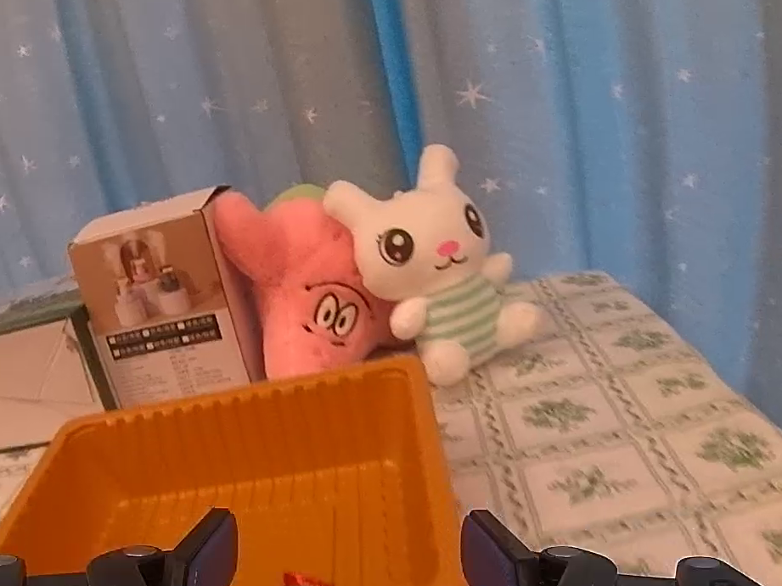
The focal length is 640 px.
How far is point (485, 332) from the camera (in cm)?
51.5
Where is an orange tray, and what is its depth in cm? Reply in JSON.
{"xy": [329, 471], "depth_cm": 43.8}
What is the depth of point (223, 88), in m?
0.739
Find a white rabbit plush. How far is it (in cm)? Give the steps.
Pixel: (424, 242)
Endpoints: (396, 194), (486, 358)
Size in the image = sqrt((486 - 396)^2 + (358 - 194)^2) = 187 px
Actual size ≈ 15.4 cm
Depth = focal length * actual size / size in the image = 640 * 15.4 / 187 = 52.7 cm
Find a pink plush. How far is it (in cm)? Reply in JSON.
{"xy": [319, 318], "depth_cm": 53.7}
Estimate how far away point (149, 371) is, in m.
0.567
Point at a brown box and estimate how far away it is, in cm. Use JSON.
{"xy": [169, 307], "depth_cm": 53.8}
